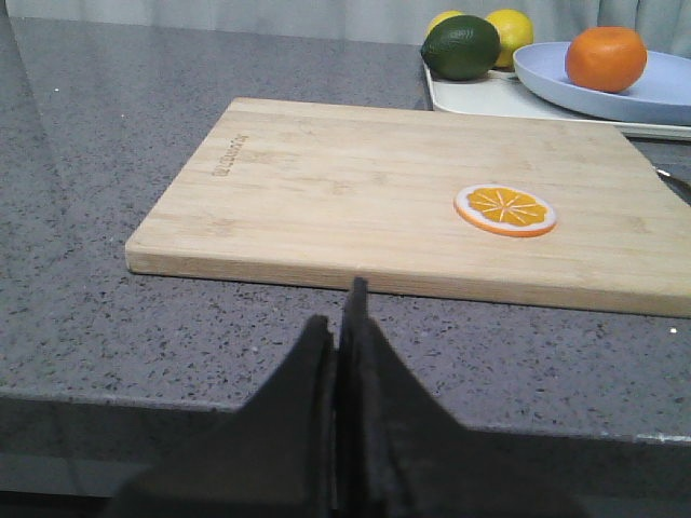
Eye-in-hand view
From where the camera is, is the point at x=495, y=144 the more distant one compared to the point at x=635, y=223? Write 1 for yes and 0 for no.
1
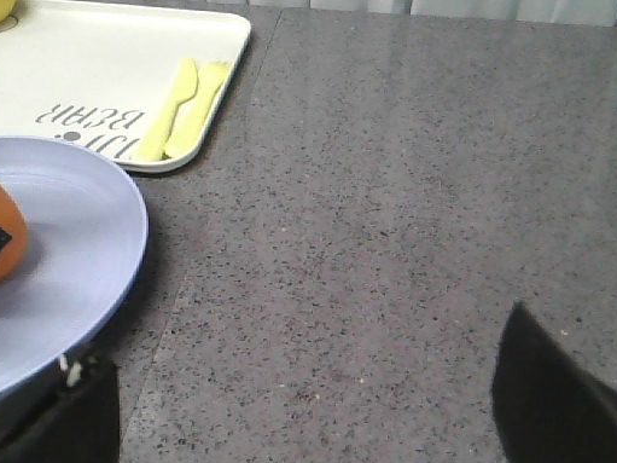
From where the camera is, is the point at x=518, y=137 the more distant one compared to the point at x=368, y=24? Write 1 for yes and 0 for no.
0
